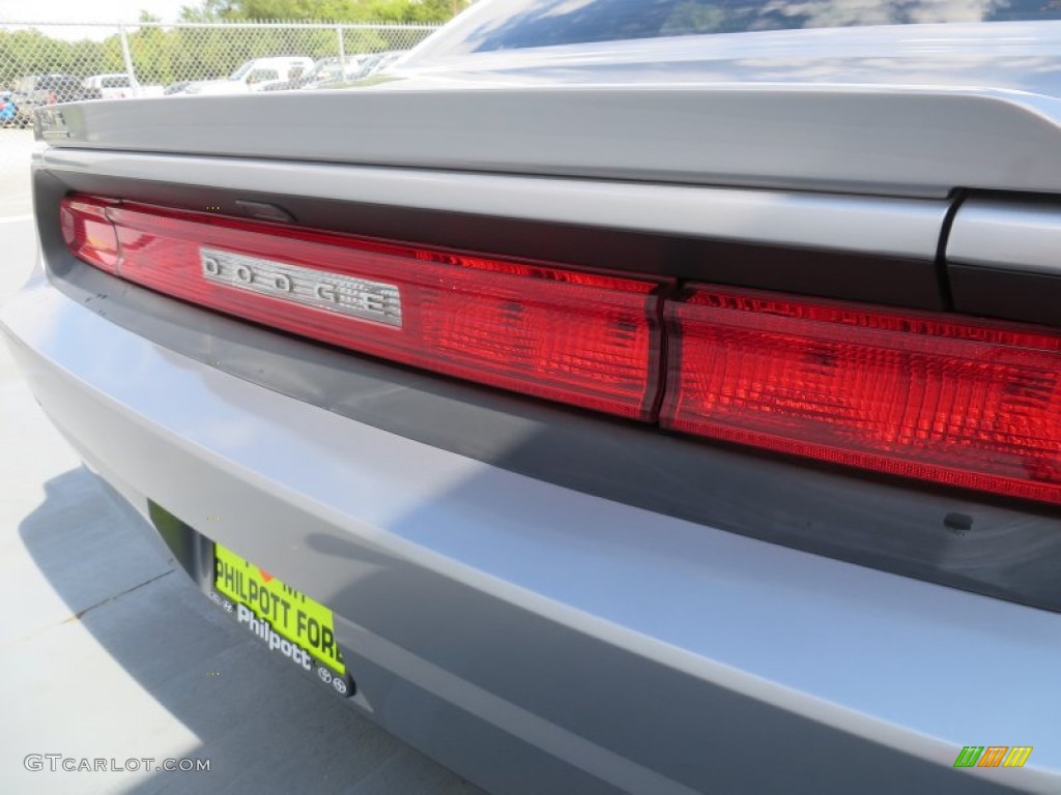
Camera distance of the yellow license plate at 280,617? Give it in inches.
Roughly 74.1 inches.
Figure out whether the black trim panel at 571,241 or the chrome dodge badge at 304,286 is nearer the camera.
The black trim panel.
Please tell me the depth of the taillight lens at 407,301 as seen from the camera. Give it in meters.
Roughly 1.617 meters.
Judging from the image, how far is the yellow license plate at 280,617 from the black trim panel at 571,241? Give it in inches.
Roughly 30.9 inches.
